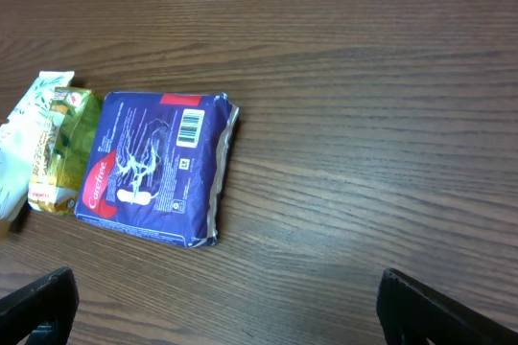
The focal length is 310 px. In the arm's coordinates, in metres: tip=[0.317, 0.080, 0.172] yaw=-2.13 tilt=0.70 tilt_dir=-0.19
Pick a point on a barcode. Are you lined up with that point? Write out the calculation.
Barcode: pixel (191, 125)
Where the gripper would land if it went straight down: (289, 255)
Offset right in the picture ≈ -0.070 m
Offset up in the picture ≈ 0.106 m
Picture right, in the arm's axes = (cos(yaw), sin(yaw)) = (cos(-2.13), sin(-2.13)) = (-0.531, -0.848)
Picture up, in the arm's axes = (-sin(yaw), cos(yaw)) = (0.848, -0.531)
Move = offset right × picture right + offset up × picture up = -0.070 × (-0.531, -0.848) + 0.106 × (0.848, -0.531) = (0.127, 0.003) m
Target = tip + move = (0.317, 0.080) + (0.127, 0.003) = (0.444, 0.083) m
Distance to move = √(0.127² + 0.003²) = 0.127 m
Lined up (within 0.02 m)? 0.127 ≥ 0.02, so no
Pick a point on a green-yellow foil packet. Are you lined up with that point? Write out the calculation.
Green-yellow foil packet: pixel (67, 137)
Where the gripper would land if it went straight down: (289, 255)
Offset right in the picture ≈ -0.207 m
Offset up in the picture ≈ 0.111 m
Picture right, in the arm's axes = (cos(yaw), sin(yaw)) = (cos(-2.13), sin(-2.13)) = (-0.531, -0.848)
Picture up, in the arm's axes = (-sin(yaw), cos(yaw)) = (0.848, -0.531)
Move = offset right × picture right + offset up × picture up = -0.207 × (-0.531, -0.848) + 0.111 × (0.848, -0.531) = (0.204, 0.117) m
Target = tip + move = (0.317, 0.080) + (0.204, 0.117) = (0.521, 0.197) m
Distance to move = √(0.204² + 0.117²) = 0.235 m
Lined up (within 0.02 m)? 0.235 ≥ 0.02, so no
